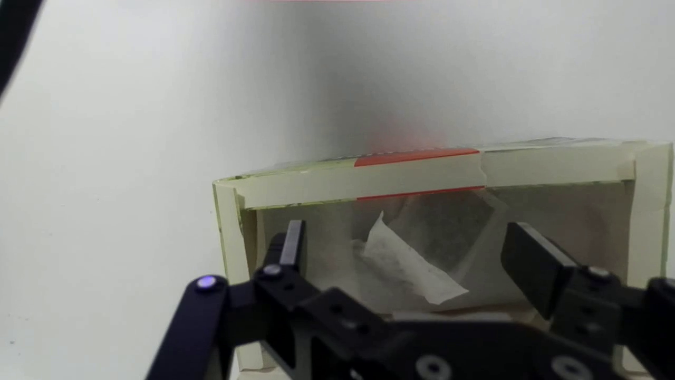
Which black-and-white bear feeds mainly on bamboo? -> The giant panda
Which of the surface at (322, 335) or the point at (409, 264) is the shorter distance from the camera? Answer in JSON. -> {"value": "surface at (322, 335)"}
Can you estimate how far the surface at (48, 63) is from the point at (409, 264)? (Unit: centimeters) Answer in JSON. -> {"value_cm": 39.4}
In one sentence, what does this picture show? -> A black robotic gripper is above a pale box with a red patch on its rim and thin, whitish, paper-like material inside, on a white surface.
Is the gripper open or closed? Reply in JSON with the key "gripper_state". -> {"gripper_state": "open"}
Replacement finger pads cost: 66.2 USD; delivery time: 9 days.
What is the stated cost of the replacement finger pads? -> 66.2 USD
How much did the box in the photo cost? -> The photo can't tell us.
